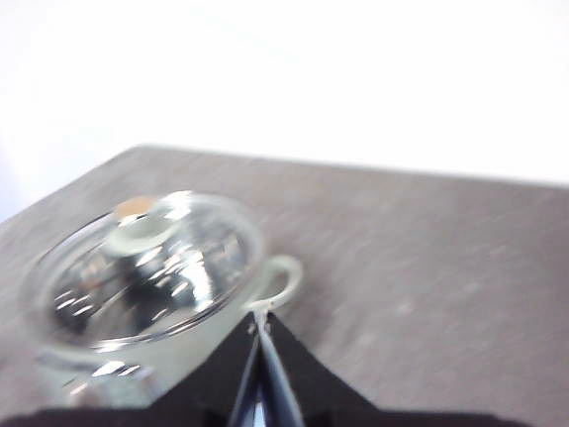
From the image, estimate how long the lid at (145,271) really is.
around 0.22 metres
What's the camera depth reading for the lid at (145,271)?
around 0.55 metres
